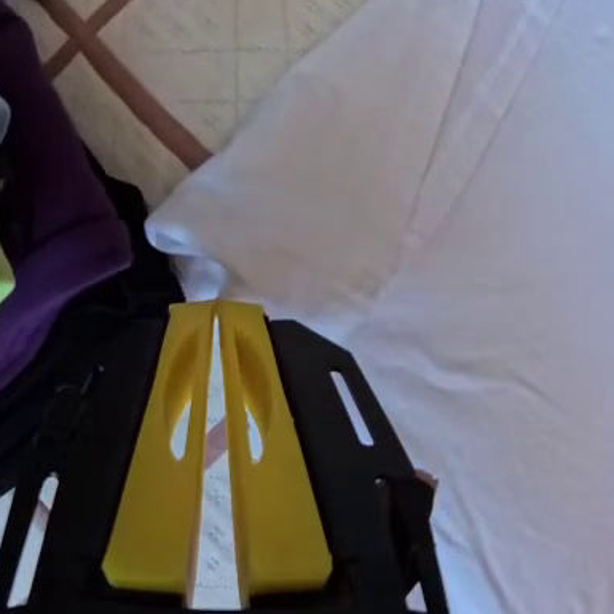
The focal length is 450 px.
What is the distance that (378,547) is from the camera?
6.7 centimetres

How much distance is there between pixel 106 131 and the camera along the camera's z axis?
164 mm

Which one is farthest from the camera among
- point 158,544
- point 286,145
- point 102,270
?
point 286,145

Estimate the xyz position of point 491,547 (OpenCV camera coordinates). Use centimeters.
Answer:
(8.6, 10.3, 17.6)

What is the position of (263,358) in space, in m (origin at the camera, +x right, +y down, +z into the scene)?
(-0.010, 0.012, 0.101)

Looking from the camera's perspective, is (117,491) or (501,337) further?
(501,337)

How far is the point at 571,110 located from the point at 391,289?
0.419ft

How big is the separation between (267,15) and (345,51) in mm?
39

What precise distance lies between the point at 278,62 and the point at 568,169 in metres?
0.137

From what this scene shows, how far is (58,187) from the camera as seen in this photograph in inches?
4.63

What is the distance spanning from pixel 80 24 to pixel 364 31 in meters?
0.128

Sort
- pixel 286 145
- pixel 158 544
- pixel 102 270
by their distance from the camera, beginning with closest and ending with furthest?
pixel 158 544, pixel 102 270, pixel 286 145

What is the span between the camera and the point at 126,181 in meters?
0.166

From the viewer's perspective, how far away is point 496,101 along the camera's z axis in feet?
0.593

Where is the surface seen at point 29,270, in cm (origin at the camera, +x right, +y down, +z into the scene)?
(-8.0, -1.1, 11.3)

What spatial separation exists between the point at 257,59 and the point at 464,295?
129mm

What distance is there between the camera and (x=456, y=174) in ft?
0.583

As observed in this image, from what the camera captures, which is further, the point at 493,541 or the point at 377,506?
the point at 493,541

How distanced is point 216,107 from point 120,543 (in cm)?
16.3

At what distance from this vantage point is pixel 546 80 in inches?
7.26

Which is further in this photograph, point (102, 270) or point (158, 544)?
point (102, 270)

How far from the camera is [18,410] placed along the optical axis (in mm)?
149

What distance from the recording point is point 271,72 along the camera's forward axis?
6.84 inches
